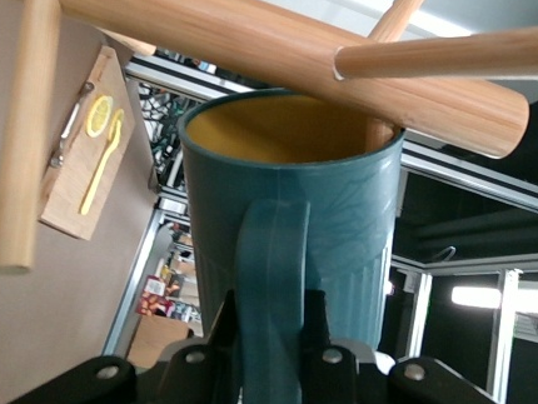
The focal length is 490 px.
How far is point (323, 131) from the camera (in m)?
0.20
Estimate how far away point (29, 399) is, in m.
0.10
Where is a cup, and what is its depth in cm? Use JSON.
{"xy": [292, 203], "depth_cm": 14.3}
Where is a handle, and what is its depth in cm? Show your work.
Pixel: (272, 240)
Edge pixels: (238, 313), (303, 316)
Size in the image = √((303 - 238)² + (316 - 313)²) = 65 px
Real size ≈ 1.7 cm
Depth = focal length × real size / size in the image = 490 × 1.7 / 65 = 12.8 cm
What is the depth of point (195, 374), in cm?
10.8
